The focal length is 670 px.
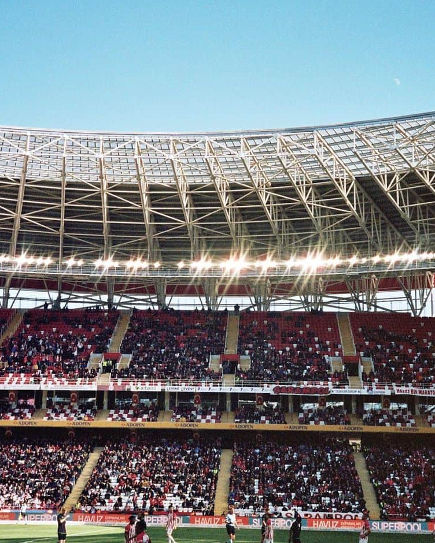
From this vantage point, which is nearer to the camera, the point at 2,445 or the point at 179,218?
the point at 2,445

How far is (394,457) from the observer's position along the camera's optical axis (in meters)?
45.4

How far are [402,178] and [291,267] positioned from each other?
13.3m

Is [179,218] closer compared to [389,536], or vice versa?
[389,536]

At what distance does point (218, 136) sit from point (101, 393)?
71.4 ft

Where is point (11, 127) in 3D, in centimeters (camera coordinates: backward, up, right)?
(-4365, 933, -1329)

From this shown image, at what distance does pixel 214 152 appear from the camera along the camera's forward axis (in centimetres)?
4472

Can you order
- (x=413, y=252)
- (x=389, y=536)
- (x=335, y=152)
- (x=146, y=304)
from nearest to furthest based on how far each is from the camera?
(x=389, y=536)
(x=335, y=152)
(x=413, y=252)
(x=146, y=304)

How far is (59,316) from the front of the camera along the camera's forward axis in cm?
6072

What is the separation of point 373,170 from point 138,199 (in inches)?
733

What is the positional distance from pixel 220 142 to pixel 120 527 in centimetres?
2483

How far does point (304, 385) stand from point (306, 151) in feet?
55.5

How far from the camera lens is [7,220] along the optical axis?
57.2m

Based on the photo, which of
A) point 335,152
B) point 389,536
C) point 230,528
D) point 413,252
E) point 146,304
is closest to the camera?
point 230,528

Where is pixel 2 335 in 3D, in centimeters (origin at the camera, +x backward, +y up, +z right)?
(-5711, -544, -1815)

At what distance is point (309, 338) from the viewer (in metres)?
56.8

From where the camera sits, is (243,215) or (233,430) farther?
(243,215)

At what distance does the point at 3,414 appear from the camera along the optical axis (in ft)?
158

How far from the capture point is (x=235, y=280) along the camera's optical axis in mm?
59992

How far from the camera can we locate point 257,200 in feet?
178

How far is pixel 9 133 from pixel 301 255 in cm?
2626

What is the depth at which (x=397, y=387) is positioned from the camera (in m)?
48.4

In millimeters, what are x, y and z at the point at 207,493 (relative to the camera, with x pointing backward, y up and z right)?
(-41599, -13707, -585)
